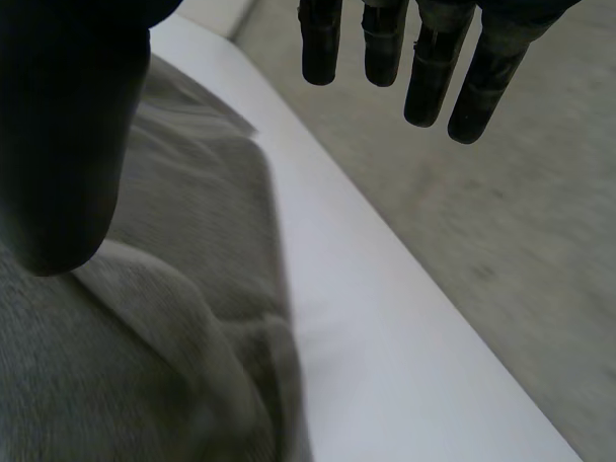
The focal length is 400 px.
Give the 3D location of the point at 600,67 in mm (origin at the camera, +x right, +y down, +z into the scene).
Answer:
(392, -220, 530)

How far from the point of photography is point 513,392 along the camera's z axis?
1.839 feet

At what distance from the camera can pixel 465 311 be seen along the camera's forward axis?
635 millimetres

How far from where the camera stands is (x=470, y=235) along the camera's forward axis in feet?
2.069

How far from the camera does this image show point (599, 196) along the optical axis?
20.97 inches

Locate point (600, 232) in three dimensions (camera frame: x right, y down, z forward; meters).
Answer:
(0.391, 0.002, 0.532)

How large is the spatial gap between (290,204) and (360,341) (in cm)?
22.2

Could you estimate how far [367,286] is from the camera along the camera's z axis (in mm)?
536

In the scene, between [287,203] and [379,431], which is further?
[287,203]

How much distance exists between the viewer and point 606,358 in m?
0.529

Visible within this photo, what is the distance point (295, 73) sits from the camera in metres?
0.840

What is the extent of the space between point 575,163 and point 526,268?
16.1 cm

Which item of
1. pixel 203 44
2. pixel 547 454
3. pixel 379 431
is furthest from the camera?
pixel 203 44

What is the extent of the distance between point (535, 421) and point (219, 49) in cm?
87.1

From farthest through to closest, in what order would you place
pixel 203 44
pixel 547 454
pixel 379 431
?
pixel 203 44
pixel 547 454
pixel 379 431

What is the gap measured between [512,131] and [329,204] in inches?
11.60

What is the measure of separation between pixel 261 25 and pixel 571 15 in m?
0.612

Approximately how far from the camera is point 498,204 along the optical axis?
23.87 inches

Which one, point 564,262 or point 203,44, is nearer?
point 564,262

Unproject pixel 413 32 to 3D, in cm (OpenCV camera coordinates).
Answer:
(18.2, -34.1, 67.9)

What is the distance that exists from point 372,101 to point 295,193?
0.859 ft

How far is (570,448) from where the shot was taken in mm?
544
